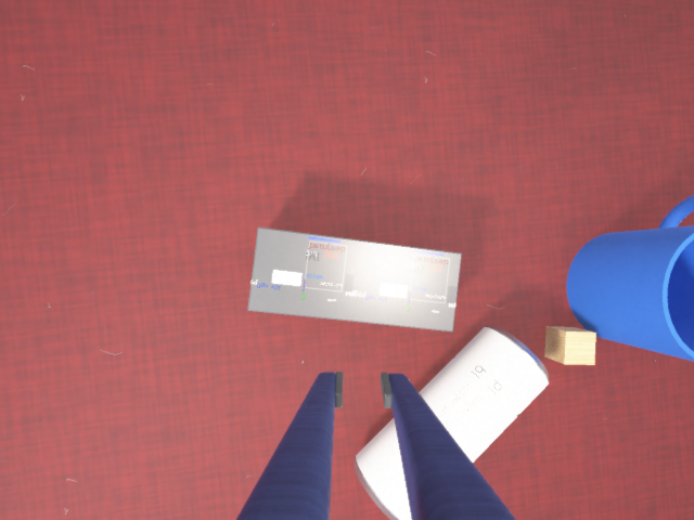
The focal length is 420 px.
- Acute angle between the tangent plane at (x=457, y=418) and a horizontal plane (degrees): 25°
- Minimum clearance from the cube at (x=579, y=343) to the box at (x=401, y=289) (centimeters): 9.5 centimetres
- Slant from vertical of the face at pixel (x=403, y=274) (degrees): 90°
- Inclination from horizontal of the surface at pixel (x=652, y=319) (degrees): 90°
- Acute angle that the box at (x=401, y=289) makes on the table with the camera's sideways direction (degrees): 7°
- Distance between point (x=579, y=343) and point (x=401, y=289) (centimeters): 14.6 centimetres
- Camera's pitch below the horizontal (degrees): 83°
